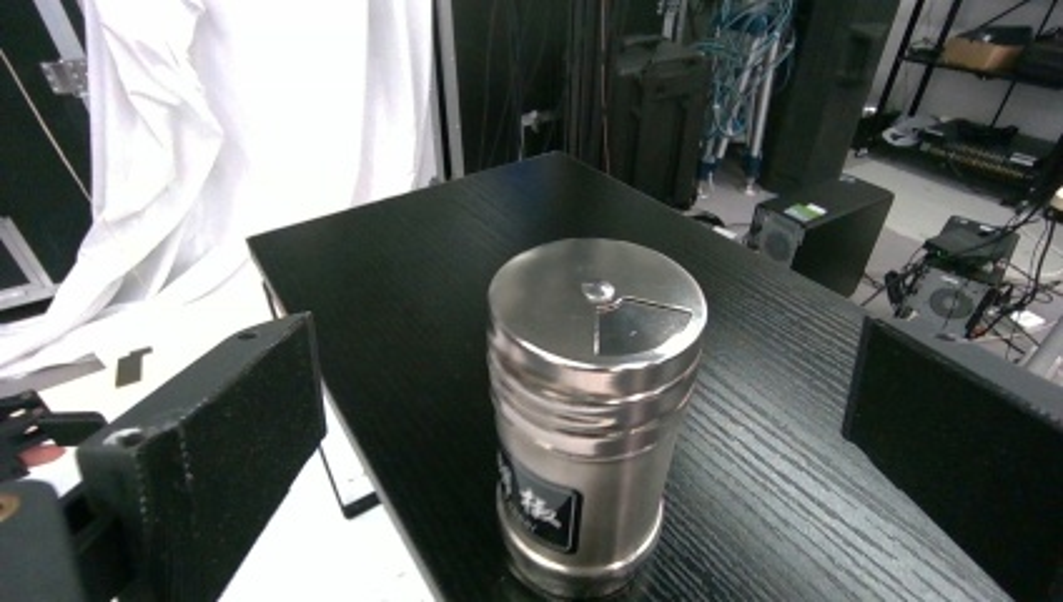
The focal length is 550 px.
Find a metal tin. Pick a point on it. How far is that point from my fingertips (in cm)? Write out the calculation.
Where the fingertips would meet: at (574, 331), depth ≈ 11.2 cm
Metal tin: at (600, 312), depth ≈ 9.6 cm
Forward = object depth − fingertip depth = 9.6 − 11.2 = -1.6 cm
Right of the fingertips ≈ 0.3 cm
Down from the fingertips ≈ -0.4 cm
Distance = √(forward² + right² + down²) = √((-1.6)² + 0.3² + (-0.4)²) = 1.7 cm
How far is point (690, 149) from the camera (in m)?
2.05
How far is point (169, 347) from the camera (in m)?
0.56
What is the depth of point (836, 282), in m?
1.62
